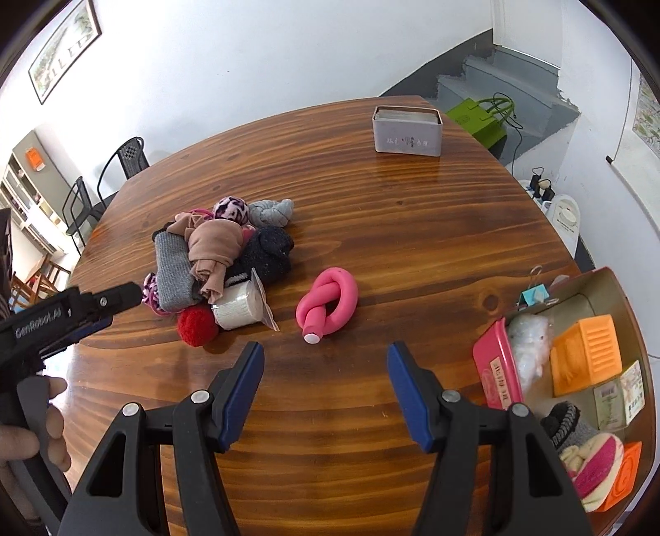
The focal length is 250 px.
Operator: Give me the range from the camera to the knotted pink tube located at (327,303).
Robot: Approximately 22.1 centimetres.
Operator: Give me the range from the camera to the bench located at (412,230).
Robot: Approximately 26.4 centimetres.
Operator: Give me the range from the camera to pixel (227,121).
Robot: Approximately 154.9 centimetres.
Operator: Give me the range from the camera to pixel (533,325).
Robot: Approximately 14.5 centimetres.
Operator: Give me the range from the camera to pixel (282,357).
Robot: Approximately 21.4 centimetres.
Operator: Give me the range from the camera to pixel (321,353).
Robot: Approximately 21.0 centimetres.
